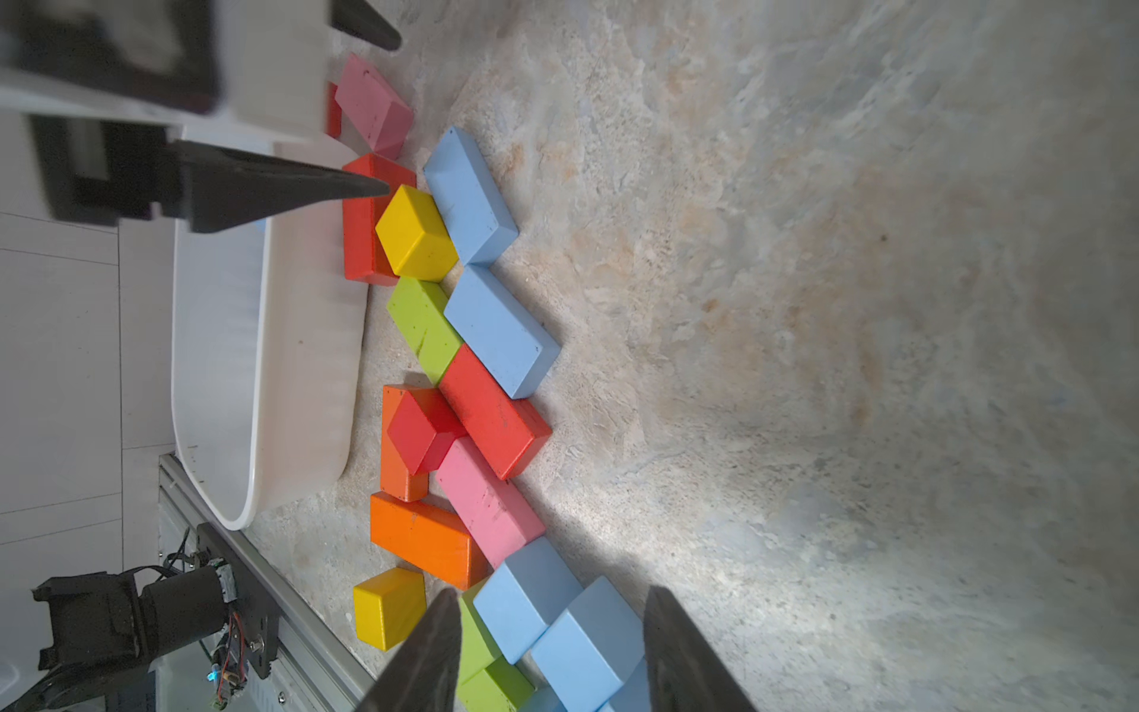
In this image, is the yellow cube at [417, 243] narrower than 8 centimeters?
A: No
B: Yes
B
How broad is the blue cube at [528, 591]?
A: 3 centimeters
B: 7 centimeters
C: 5 centimeters
A
